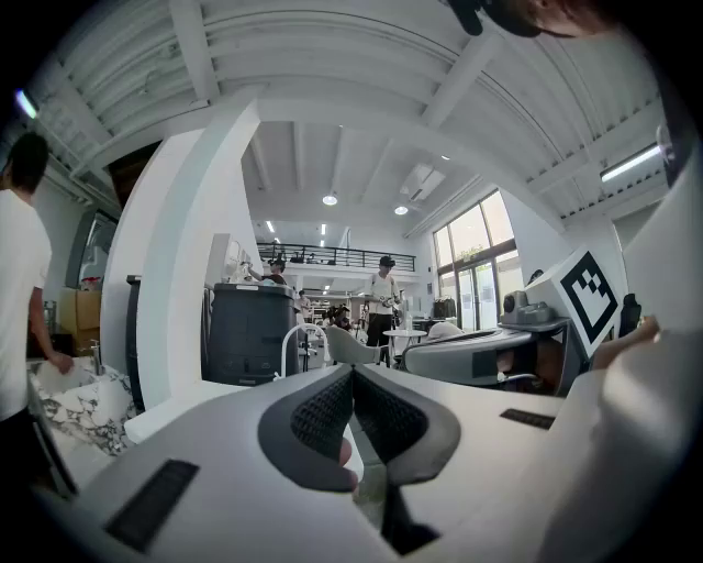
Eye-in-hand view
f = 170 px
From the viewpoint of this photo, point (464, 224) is 5.05 m away.
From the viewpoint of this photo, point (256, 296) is 0.91 m away.
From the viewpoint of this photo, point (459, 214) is 5.13 m away.
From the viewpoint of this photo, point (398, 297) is 2.26 m away.
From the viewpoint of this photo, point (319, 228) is 6.37 m away.
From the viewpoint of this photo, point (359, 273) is 6.54 m away.
